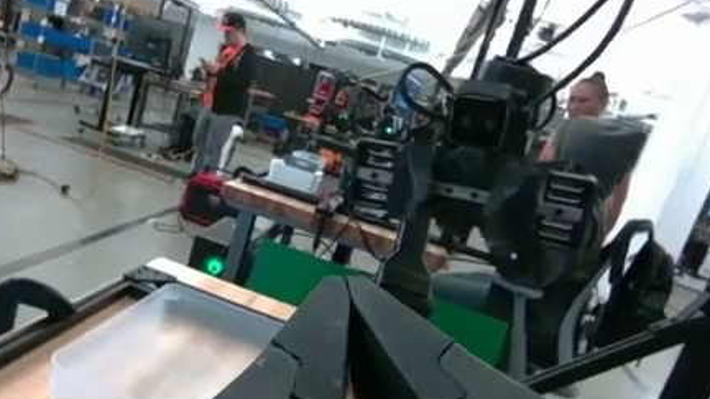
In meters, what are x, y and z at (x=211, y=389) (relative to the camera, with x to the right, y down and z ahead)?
(-0.165, 0.217, 0.587)

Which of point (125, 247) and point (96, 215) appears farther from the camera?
point (96, 215)

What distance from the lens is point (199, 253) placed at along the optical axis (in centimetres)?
229.5

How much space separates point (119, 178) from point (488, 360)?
3841 mm

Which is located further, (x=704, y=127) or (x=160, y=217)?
(x=704, y=127)

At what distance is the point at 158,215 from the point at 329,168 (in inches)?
86.64

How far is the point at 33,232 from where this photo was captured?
2.886 metres

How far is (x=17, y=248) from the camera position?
103.98 inches

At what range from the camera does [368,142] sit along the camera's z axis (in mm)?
443

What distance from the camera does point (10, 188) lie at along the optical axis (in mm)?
3456

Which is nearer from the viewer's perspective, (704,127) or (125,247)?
(125,247)

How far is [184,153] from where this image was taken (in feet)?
17.691

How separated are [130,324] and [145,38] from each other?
528.8 centimetres

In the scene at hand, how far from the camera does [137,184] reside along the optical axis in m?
4.445

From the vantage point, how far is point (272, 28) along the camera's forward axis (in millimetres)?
5295

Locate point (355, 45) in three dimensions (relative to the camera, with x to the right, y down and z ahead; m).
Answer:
(-0.011, -1.484, 5.175)

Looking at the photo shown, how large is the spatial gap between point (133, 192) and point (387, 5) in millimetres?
2875
